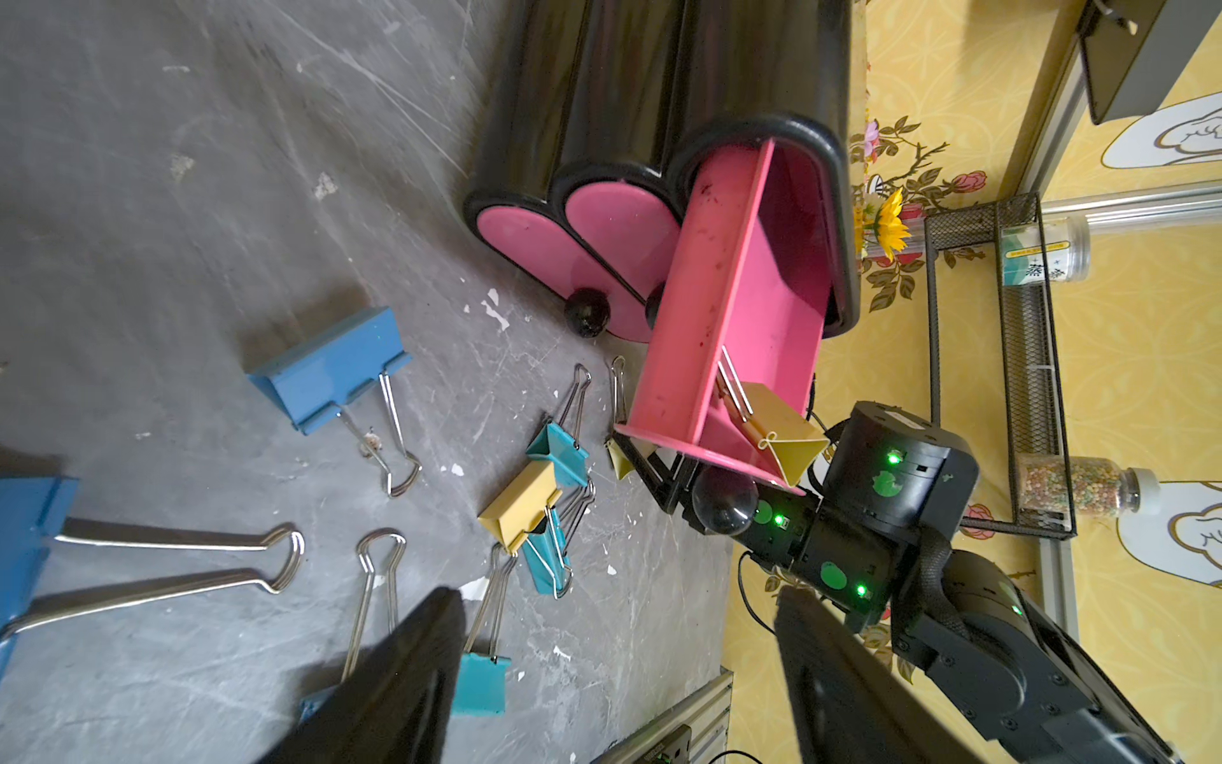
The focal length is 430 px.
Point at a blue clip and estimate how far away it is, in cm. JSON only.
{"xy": [333, 367], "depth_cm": 16.4}
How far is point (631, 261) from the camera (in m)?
0.23
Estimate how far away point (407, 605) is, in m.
0.21
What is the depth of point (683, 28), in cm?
18.5
